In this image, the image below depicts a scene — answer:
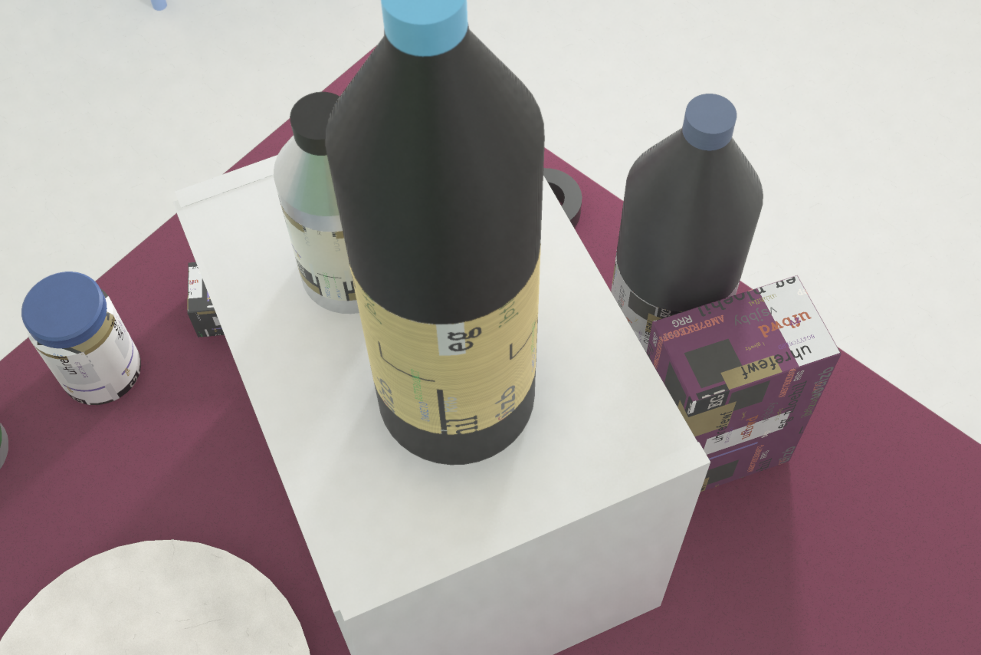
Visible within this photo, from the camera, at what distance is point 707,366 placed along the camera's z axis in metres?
0.81

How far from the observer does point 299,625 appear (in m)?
0.89

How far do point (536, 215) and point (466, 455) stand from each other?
19.1 centimetres

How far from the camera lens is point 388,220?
1.597 feet

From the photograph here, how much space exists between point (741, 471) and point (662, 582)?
0.429ft

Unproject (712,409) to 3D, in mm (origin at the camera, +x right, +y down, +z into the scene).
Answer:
(144, 53, 818)

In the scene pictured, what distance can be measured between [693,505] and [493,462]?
132 millimetres

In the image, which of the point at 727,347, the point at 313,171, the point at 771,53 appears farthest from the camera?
the point at 771,53

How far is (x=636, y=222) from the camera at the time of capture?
798mm

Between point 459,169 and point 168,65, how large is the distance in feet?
6.72

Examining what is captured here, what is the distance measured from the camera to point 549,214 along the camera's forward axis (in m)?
0.77

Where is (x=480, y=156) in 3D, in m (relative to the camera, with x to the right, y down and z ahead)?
(-0.004, -0.064, 0.473)

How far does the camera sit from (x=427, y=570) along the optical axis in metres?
0.66

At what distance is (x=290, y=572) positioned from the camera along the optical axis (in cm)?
92.8

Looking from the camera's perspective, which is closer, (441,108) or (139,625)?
(441,108)

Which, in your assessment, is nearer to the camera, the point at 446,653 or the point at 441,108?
the point at 441,108

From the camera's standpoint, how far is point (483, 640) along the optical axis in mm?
785
